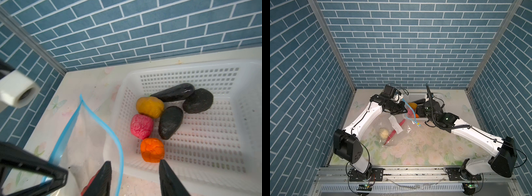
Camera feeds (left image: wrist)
Measured left/right from the fingertips, the basket at pixel (254, 119) sits 27.7 cm right.
Only counting the approach direction, the basket at pixel (254, 119) is forward of the fingertip plane by 14.4 cm.
